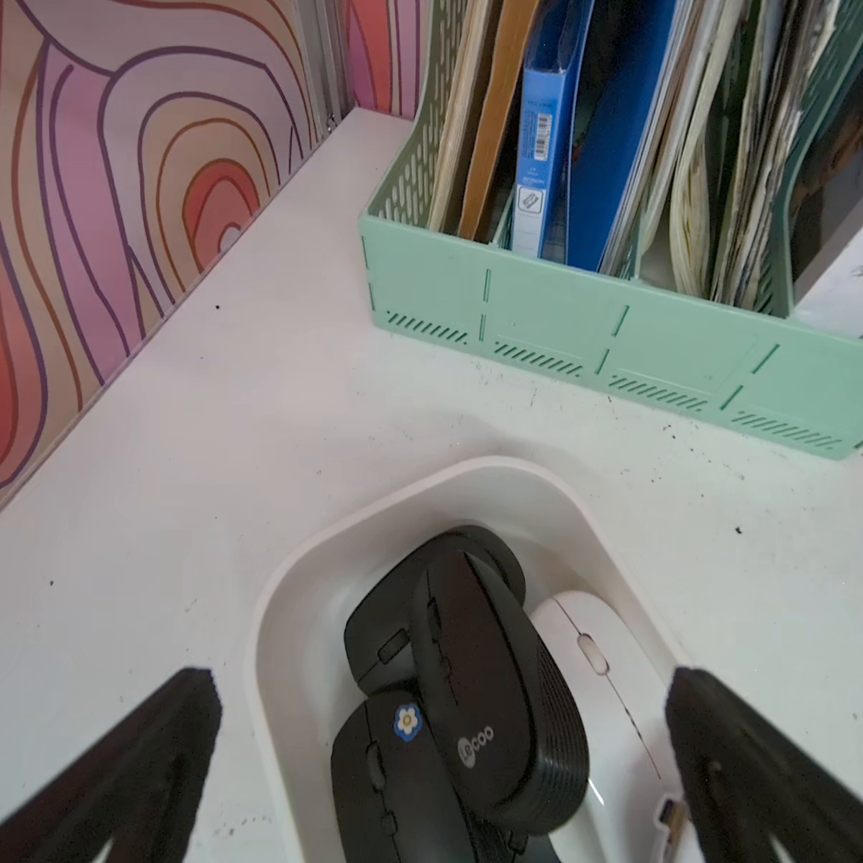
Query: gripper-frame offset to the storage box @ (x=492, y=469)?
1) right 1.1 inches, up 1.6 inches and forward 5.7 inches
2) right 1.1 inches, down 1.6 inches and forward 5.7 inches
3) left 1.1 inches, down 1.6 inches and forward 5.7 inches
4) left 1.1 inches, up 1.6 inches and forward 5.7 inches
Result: 2
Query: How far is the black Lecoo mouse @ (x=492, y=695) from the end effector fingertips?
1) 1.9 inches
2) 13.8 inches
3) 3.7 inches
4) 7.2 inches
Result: 3
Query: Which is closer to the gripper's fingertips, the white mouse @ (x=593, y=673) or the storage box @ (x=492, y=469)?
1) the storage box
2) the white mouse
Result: 2
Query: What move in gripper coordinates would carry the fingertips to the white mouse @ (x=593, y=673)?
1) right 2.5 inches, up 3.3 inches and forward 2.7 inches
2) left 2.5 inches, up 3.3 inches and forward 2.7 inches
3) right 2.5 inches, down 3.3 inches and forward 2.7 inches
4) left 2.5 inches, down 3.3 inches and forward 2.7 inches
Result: 3
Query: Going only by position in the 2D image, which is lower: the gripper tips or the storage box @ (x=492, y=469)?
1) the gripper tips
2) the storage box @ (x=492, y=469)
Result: 1
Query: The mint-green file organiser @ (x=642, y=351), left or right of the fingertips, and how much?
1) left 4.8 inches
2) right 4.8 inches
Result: 2
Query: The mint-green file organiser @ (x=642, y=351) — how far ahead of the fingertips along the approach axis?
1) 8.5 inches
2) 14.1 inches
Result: 1
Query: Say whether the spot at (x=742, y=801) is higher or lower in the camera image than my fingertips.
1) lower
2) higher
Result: 1
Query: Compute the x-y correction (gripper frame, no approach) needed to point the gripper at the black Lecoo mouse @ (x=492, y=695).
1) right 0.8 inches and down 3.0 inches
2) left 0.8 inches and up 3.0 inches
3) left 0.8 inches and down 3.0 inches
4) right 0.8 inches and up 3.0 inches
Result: 1
